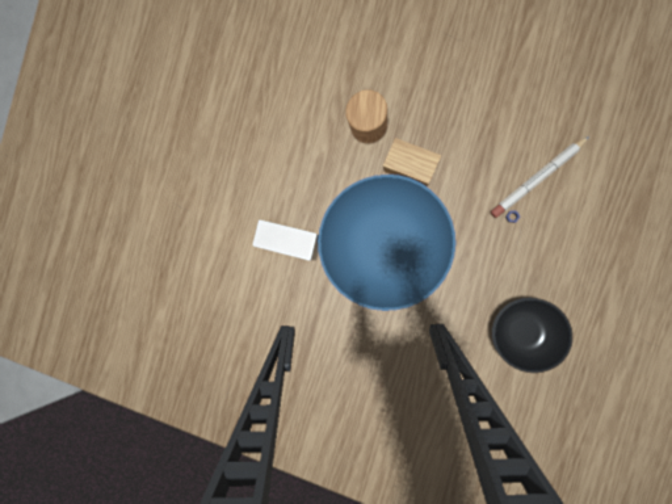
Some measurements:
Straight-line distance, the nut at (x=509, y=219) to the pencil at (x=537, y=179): 2 inches.
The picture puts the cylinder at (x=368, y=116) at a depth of 15 inches.
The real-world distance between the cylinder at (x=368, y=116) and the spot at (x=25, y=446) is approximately 31 inches.
